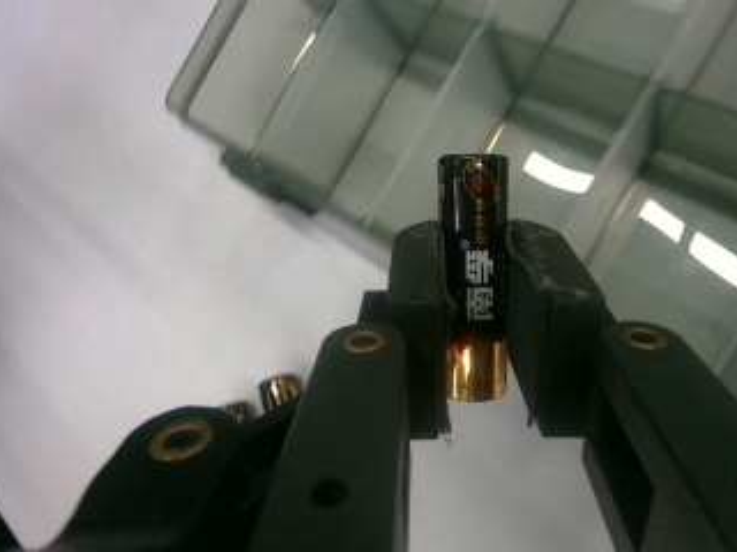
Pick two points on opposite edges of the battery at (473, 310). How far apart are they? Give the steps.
Actual span ~ 4.6 cm
Edge pixels: (473, 155), (473, 401)
Span in the image = 401 - 155 = 246 px
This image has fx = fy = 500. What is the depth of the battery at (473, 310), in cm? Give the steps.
Distance = focal length * actual span / span in the image = 500 * 4.6 / 246 = 9.3 cm
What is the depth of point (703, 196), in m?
0.144
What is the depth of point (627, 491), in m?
0.067
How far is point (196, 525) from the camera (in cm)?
4.9
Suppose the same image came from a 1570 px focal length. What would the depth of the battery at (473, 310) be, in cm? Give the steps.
Distance = focal length * actual span / span in the image = 1570 * 4.6 / 246 = 29.4 cm
